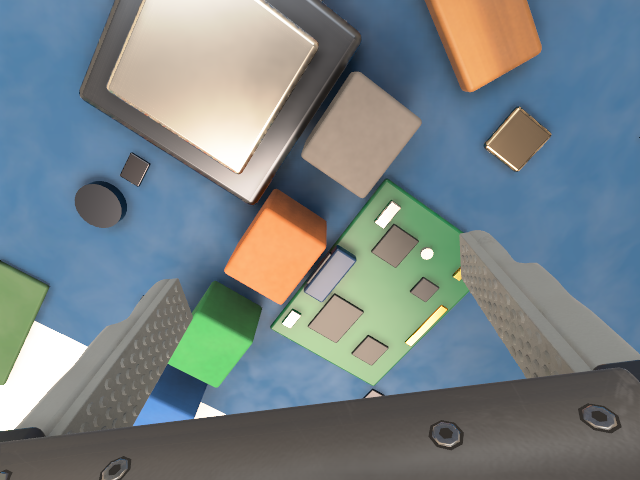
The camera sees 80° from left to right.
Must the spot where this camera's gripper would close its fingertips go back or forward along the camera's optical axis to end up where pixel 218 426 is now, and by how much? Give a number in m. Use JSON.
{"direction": "back", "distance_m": 0.089}

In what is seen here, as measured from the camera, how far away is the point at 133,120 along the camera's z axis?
259 millimetres

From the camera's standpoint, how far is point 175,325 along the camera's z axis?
0.474 feet

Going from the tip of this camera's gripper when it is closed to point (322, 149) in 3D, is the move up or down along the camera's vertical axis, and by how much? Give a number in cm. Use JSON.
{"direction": "up", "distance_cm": 7.1}

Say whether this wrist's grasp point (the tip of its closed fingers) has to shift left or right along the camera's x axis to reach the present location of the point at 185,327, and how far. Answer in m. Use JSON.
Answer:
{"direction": "left", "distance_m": 0.053}

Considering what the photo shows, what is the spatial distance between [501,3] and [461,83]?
4.7 cm

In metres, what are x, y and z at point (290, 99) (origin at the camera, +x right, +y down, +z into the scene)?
(-0.020, -0.093, 0.251)

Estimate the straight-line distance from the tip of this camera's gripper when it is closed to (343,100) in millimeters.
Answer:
119

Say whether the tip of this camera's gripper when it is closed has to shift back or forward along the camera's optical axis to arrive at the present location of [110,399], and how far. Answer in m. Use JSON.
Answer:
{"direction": "back", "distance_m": 0.048}

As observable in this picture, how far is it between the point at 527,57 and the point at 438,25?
6.0 cm

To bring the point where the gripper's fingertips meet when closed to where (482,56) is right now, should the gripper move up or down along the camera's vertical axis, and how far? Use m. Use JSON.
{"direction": "up", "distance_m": 0.131}

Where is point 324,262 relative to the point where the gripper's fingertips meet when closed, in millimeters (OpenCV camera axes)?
(4, 3, 155)

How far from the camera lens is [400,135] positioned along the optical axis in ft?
0.748

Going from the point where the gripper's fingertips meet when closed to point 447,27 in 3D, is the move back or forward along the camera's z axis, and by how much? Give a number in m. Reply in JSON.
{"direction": "forward", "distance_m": 0.081}

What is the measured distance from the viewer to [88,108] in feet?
0.898

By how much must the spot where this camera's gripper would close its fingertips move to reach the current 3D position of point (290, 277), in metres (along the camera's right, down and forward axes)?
(-0.020, 0.012, 0.117)

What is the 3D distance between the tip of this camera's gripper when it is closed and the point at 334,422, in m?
0.094

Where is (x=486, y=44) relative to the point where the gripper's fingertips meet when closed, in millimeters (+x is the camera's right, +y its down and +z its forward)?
(104, -137, 84)

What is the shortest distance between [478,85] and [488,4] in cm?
4.5

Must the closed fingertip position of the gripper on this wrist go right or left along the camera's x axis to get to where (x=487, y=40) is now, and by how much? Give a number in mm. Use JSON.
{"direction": "right", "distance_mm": 104}
